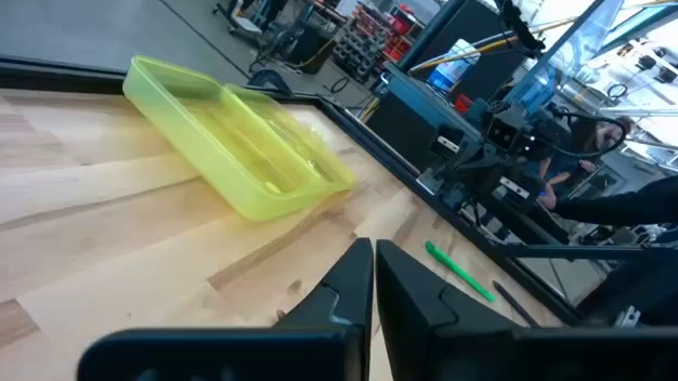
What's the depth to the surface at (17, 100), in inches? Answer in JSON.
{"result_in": 9.8}

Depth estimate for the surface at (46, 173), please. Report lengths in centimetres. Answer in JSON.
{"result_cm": 21.7}

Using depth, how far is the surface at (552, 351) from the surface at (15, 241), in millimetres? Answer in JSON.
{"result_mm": 237}

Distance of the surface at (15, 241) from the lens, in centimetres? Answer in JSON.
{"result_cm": 18.0}

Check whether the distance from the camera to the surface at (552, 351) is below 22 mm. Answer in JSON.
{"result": false}

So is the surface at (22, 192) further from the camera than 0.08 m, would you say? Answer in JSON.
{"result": true}

